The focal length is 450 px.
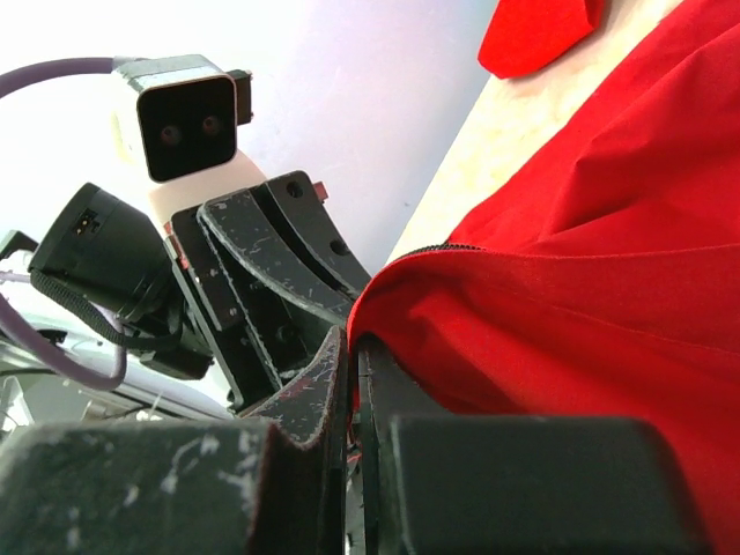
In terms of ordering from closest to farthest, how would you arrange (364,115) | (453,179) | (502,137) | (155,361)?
(155,361)
(502,137)
(453,179)
(364,115)

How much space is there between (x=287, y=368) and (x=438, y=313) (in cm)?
7.4

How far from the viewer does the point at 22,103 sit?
640mm

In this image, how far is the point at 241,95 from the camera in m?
0.202

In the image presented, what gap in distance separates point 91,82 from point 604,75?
0.659 m

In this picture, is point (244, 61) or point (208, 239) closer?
point (208, 239)

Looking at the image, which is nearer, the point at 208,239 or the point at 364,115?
the point at 208,239

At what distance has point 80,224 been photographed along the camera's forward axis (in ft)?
0.737

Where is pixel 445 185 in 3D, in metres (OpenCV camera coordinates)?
(0.109, -0.137, 0.651)

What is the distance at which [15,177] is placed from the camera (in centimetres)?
66.8

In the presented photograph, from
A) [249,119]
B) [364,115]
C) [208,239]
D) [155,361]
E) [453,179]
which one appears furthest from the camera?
[364,115]

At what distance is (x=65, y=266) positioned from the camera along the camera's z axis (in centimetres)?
22.5

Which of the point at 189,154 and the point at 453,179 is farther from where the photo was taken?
the point at 453,179

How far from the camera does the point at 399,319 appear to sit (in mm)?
148

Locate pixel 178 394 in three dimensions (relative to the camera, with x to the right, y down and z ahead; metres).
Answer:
(-0.331, 0.197, 0.781)

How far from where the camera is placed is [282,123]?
2.314 ft

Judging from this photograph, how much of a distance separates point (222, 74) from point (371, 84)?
0.579 meters

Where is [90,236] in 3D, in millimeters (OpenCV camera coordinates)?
(-141, -23, 227)

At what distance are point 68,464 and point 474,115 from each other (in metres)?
0.713

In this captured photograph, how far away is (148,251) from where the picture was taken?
0.788 ft

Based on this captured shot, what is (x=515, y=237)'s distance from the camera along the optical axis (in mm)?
333

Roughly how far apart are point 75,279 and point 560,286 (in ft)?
0.747

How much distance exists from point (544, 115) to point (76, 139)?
0.647 metres
